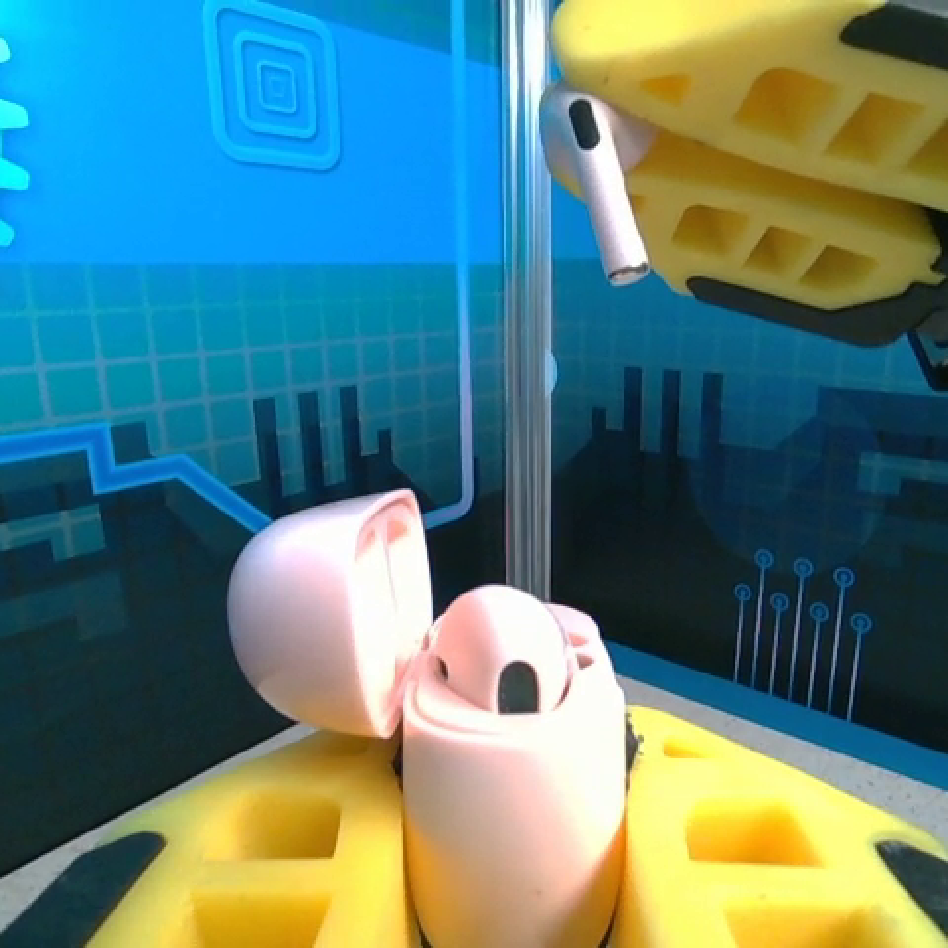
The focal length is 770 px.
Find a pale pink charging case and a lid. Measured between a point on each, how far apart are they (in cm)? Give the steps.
Pale pink charging case: at (516, 810), depth ≈ 6.1 cm
Lid: at (318, 615), depth ≈ 6.8 cm
Difference in the image plane ≈ 2.2 cm
Depth difference = 6.8 − 6.1 = 0.7 cm
Straight-line distance = √(difference in the image plane² + depth difference²) = √(2.2² + 0.7²) = 2.3 cm
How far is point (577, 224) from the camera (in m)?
0.79
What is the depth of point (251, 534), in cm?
63.5
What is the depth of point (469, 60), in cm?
73.9
